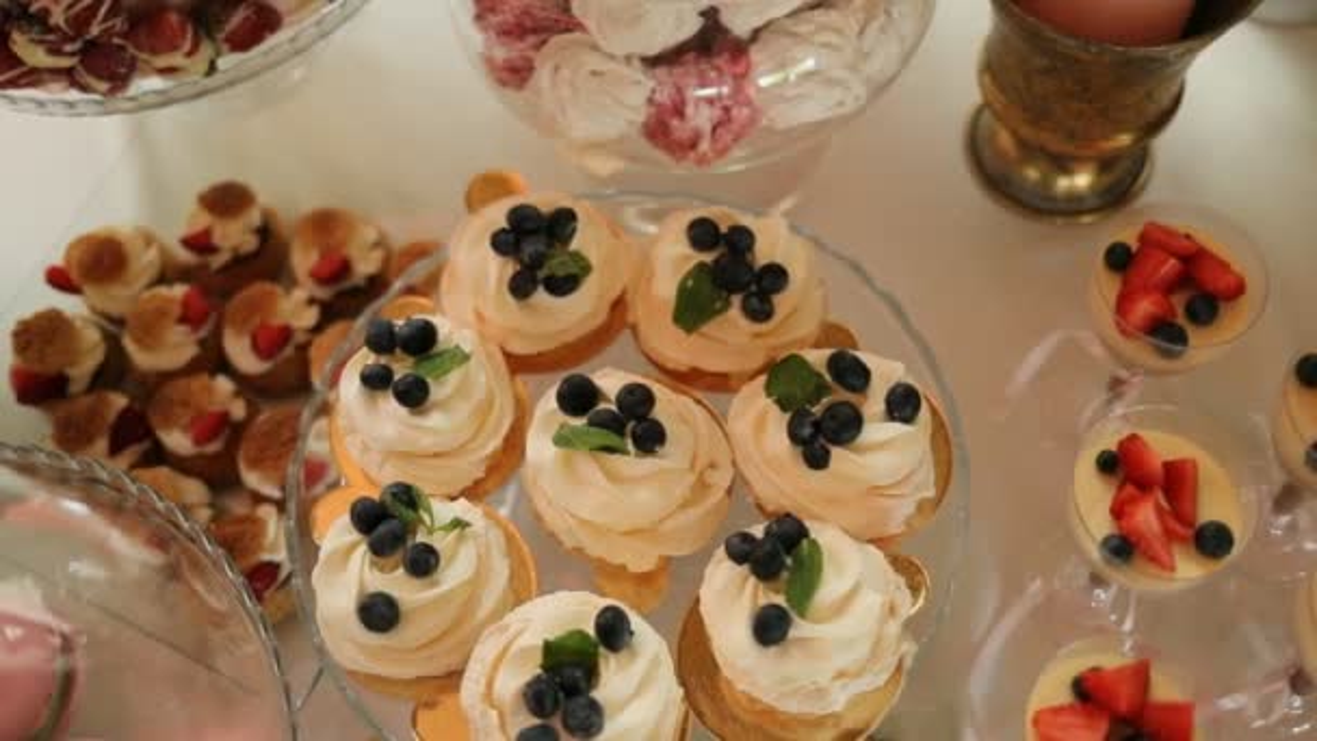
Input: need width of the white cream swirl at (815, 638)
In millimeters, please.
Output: 63 millimeters
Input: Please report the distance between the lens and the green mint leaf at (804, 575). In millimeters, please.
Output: Somewhere near 655 millimeters.
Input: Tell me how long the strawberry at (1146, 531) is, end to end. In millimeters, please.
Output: Looks like 27 millimeters.
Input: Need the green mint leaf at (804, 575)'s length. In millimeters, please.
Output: Somewhere around 24 millimeters.
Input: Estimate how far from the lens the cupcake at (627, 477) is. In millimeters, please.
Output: I'd say 694 millimeters.
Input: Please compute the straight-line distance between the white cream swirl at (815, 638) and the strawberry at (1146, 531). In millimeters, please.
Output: About 146 millimeters apart.
